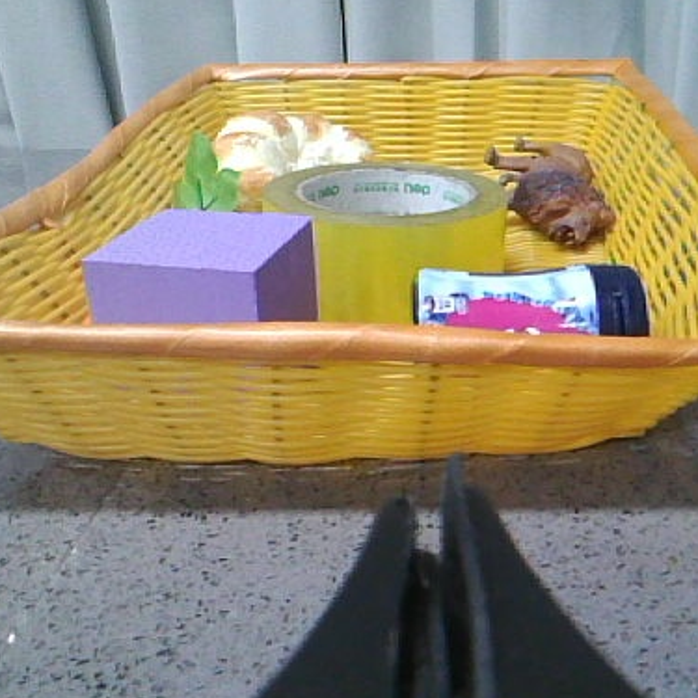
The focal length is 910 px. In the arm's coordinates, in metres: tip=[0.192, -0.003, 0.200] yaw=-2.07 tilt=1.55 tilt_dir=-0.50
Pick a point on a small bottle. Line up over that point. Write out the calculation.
Small bottle: pixel (531, 300)
Where the gripper would land: below the image
Gap right in the image ≈ 0.030 m
Gap up in the image ≈ 0.191 m
Image right, in the arm's axes = (cos(yaw), sin(yaw)) = (cos(-2.07), sin(-2.07)) = (-0.479, -0.878)
Image up, in the arm's axes = (-sin(yaw), cos(yaw)) = (0.878, -0.479)
Move = gap right · image right + gap up · image up = 0.030 · (-0.479, -0.878) + 0.191 · (0.878, -0.479) = (0.153, -0.118) m
Target = tip + move = (0.192, -0.003) + (0.153, -0.118) = (0.345, -0.121) m
Distance to move = √(0.153² + (-0.118)²) = 0.193 m
Lined up to begin with (within 0.02 m)? 0.193 ≥ 0.02, so no
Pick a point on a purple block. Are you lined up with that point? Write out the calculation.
Purple block: pixel (203, 268)
Where the gripper would land: below the image
Gap right in the image ≈ -0.074 m
Gap up in the image ≈ 0.180 m
Image right, in the arm's axes = (cos(yaw), sin(yaw)) = (cos(-2.07), sin(-2.07)) = (-0.479, -0.878)
Image up, in the arm's axes = (-sin(yaw), cos(yaw)) = (0.878, -0.479)
Move = gap right · image right + gap up · image up = -0.074 · (-0.479, -0.878) + 0.180 · (0.878, -0.479) = (0.193, -0.021) m
Target = tip + move = (0.192, -0.003) + (0.193, -0.021) = (0.385, -0.024) m
Distance to move = √(0.193² + (-0.021)²) = 0.194 m
Lined up (within 0.02 m)? 0.194 ≥ 0.02, so no
